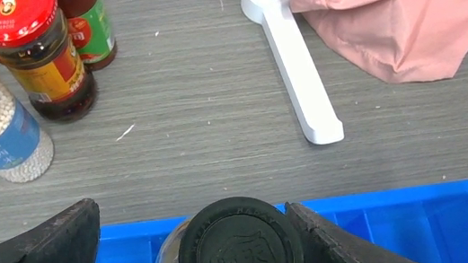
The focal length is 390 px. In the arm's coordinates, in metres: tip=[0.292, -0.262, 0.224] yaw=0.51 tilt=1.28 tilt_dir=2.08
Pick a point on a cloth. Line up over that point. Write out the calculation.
Cloth: at (393, 4)
Where the gripper would land: (189, 227)
Error right in the image ≈ 0.184 m
Error up in the image ≈ 0.232 m
Image right, in the arm's axes = (cos(yaw), sin(yaw)) = (cos(0.51), sin(0.51)) = (0.873, 0.488)
Image up, in the arm's axes = (-sin(yaw), cos(yaw)) = (-0.488, 0.873)
Move = error right × image right + error up × image up = 0.184 × (0.873, 0.488) + 0.232 × (-0.488, 0.873) = (0.047, 0.292) m
Goal = tip + move = (0.292, -0.262) + (0.047, 0.292) = (0.339, 0.030) m
Distance to move = √(0.047² + 0.292²) = 0.296 m
Lined up to begin with (within 0.02 m)? 0.296 ≥ 0.02, so no
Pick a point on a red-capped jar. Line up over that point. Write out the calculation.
Red-capped jar: at (15, 20)
Where the gripper would land: (189, 227)
Error right in the image ≈ -0.124 m
Error up in the image ≈ 0.159 m
Image right, in the arm's axes = (cos(yaw), sin(yaw)) = (cos(0.51), sin(0.51)) = (0.873, 0.488)
Image up, in the arm's axes = (-sin(yaw), cos(yaw)) = (-0.488, 0.873)
Move = error right × image right + error up × image up = -0.124 × (0.873, 0.488) + 0.159 × (-0.488, 0.873) = (-0.186, 0.078) m
Goal = tip + move = (0.292, -0.262) + (-0.186, 0.078) = (0.106, -0.184) m
Distance to move = √((-0.186)² + 0.078²) = 0.202 m
Lined up to begin with (within 0.02 m)? 0.202 ≥ 0.02, so no
